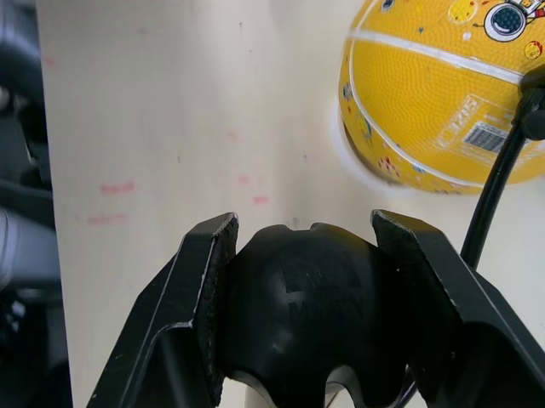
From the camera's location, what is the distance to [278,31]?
0.301 metres

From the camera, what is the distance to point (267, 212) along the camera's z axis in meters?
0.257

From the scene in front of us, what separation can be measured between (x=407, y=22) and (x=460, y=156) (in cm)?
8.4

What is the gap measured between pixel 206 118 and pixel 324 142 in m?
0.103

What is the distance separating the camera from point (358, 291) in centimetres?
7.0

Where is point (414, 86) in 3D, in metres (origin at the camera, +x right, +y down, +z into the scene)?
(0.082, -0.066, 0.191)

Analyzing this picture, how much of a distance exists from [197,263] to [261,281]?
0.014 m

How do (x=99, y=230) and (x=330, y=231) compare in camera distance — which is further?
(x=99, y=230)

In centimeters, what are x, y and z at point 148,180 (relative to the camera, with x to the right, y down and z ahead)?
(-8.7, -1.4, 23.4)

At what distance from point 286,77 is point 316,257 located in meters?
0.249

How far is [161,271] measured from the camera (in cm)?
6.6

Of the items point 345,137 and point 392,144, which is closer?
point 392,144

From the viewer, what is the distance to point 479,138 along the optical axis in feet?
0.608

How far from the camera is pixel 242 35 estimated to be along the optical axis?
0.944ft

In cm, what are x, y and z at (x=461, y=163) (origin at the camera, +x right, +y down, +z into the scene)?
(11.5, -2.2, 20.1)

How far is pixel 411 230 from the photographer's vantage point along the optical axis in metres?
0.074

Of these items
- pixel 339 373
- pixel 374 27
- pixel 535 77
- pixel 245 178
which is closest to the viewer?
pixel 339 373

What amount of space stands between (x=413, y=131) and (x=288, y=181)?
0.103 metres

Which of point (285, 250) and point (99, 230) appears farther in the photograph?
point (99, 230)

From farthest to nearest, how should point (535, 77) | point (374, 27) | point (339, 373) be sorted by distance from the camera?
1. point (374, 27)
2. point (535, 77)
3. point (339, 373)

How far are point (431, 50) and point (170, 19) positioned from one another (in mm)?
202

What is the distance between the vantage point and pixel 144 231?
22.6cm

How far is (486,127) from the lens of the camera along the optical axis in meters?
0.180
